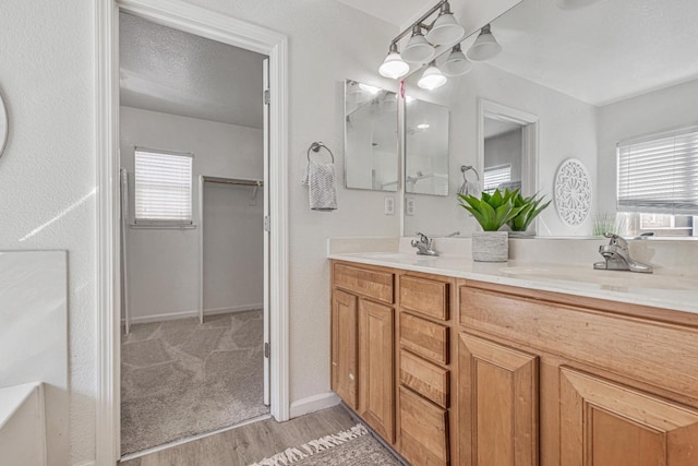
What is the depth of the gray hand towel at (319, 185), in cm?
177.9
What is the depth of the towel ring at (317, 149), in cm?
186.7
